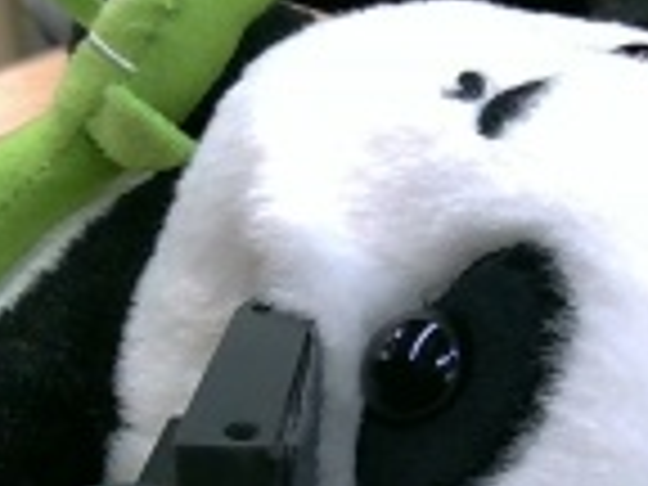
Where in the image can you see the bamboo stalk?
(119, 101)

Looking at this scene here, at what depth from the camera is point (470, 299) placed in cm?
9.1

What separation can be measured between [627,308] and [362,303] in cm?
2.5

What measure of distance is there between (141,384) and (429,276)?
33mm

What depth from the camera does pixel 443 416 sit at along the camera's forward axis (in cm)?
8.7

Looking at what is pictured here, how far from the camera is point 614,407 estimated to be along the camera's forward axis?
3.20 inches

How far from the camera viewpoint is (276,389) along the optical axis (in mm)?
81

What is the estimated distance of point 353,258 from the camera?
0.312 ft

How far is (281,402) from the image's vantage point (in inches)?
3.12

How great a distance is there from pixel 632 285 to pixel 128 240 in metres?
0.061

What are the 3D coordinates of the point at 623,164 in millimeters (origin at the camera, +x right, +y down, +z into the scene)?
(28, -7, 91)

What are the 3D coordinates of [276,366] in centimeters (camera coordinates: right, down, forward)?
(-0.4, 1.1, 8.5)

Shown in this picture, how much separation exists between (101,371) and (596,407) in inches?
2.14

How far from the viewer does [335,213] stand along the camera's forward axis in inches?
3.82

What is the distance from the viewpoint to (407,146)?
9.9 cm
